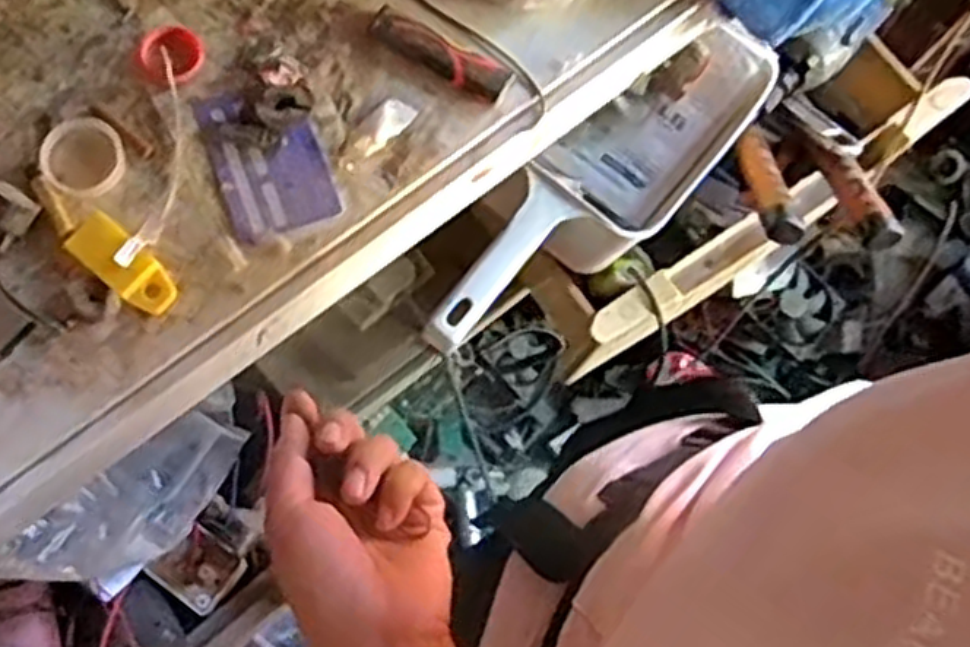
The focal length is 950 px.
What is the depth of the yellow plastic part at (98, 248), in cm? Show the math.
Endpoints: (33, 185), (174, 305)
Physical span: about 9.2 cm
Apparent span = sqrt((174 - 33)^2 + (305 - 185)^2) = 185 px
Distance = focal length * physical span / apparent span = 950 * 9.2 / 185 = 47.2 cm
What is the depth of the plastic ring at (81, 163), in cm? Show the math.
Endpoints: (36, 159), (126, 160)
Physical span: about 4.6 cm
Apparent span = sqrt((126 - 36)^2 + (160 - 159)^2) = 90 px
Distance = focal length * physical span / apparent span = 950 * 4.6 / 90 = 48.6 cm
